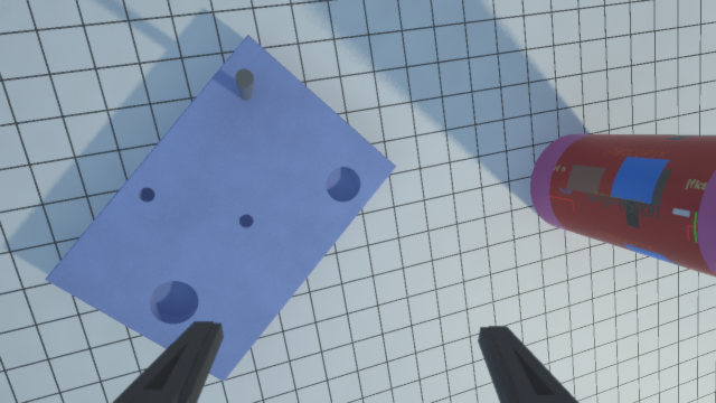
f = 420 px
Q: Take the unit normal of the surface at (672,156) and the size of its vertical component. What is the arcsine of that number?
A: 0 degrees.
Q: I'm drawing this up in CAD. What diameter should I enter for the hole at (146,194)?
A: 0.6 cm.
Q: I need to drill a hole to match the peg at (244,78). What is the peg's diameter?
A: 0.5 cm.
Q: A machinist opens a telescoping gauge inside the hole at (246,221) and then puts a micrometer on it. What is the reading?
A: 0.6 cm.
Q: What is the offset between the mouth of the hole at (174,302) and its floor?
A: 0.9 cm.
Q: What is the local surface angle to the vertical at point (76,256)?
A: 90 degrees.
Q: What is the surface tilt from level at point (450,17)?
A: 0 degrees.
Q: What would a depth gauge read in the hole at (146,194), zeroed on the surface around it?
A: 0.5 cm.
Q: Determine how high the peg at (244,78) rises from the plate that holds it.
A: 5.3 cm.
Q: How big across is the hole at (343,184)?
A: 1.5 cm.
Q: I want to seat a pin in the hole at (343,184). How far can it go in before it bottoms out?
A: 0.6 cm.
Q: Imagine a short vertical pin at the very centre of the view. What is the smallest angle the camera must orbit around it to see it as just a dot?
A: 17 degrees.
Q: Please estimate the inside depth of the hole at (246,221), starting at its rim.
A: 0.4 cm.
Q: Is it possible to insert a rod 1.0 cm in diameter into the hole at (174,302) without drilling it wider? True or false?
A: True.
